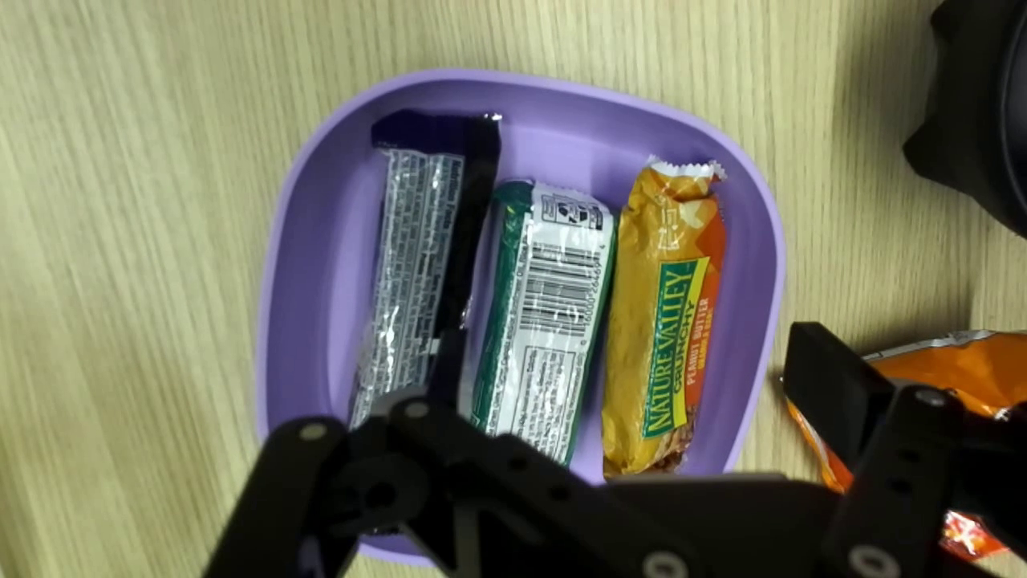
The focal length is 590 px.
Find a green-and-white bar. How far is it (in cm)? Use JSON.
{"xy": [553, 313], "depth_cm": 20.8}
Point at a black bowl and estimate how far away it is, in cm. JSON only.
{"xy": [975, 105], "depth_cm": 18.7}
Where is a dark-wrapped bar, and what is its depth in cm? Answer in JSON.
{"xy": [425, 257], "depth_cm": 20.1}
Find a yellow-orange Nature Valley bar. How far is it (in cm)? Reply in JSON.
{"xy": [657, 346], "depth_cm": 20.4}
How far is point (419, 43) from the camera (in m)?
0.211
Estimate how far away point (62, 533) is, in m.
0.236
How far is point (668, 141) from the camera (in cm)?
21.5
